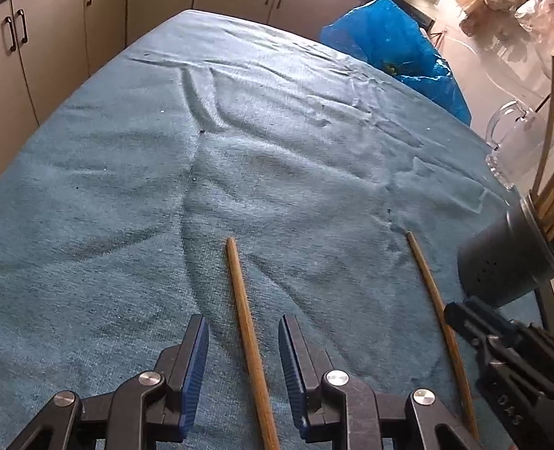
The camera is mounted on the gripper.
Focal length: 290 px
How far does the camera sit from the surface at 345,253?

Somewhere near 201 millimeters.

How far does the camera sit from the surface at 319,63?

Somewhere near 376 millimeters.

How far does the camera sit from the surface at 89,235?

Somewhere near 145 millimeters.

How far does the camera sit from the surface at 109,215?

Somewhere near 156 millimeters.

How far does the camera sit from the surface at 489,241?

Somewhere near 210 millimeters.

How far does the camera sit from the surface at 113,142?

Somewhere near 187 millimeters.

